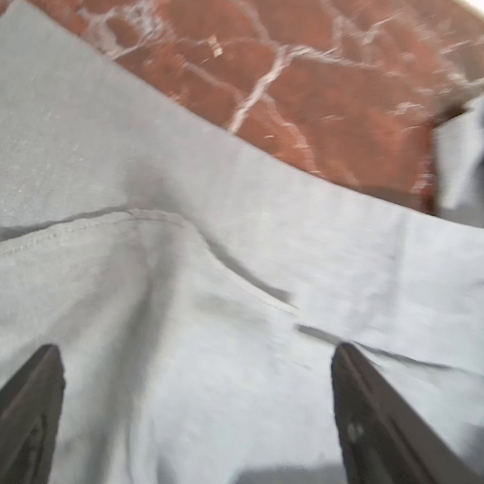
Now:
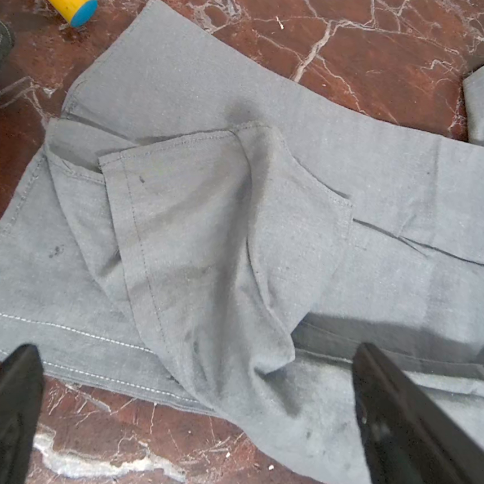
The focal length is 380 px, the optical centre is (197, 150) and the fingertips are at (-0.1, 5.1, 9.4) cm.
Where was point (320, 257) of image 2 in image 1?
[245, 406]
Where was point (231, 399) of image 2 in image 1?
out of view
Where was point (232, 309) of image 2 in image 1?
out of view
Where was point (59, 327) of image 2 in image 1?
out of view
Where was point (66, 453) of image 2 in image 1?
out of view
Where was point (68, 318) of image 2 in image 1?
out of view
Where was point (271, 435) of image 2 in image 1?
out of view
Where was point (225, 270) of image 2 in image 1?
[102, 442]
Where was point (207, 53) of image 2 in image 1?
[103, 90]
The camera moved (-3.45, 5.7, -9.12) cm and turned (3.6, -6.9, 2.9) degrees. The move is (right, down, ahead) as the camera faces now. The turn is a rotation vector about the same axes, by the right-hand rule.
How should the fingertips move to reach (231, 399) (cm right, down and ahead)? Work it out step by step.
In image 1: out of view, so can't triangulate
Depth by eye ≈ 22.0 cm
Right of the camera ≈ 2.0 cm
Down from the camera ≈ 13.5 cm
Offset = (right, down, depth) - fingertips = (2.0, 13.5, 22.0) - (-0.1, 5.1, 9.4) = (2.1, 8.4, 12.6) cm
Is that point where the fingertips would close? no
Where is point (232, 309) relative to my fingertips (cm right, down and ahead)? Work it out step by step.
In image 1: out of view, so can't triangulate
Depth by eye ≈ 23.1 cm
Right of the camera ≈ 2.2 cm
Down from the camera ≈ 9.0 cm
Offset = (right, down, depth) - fingertips = (2.2, 9.0, 23.1) - (-0.1, 5.1, 9.4) = (2.3, 3.9, 13.7) cm
Is that point where the fingertips would close? no
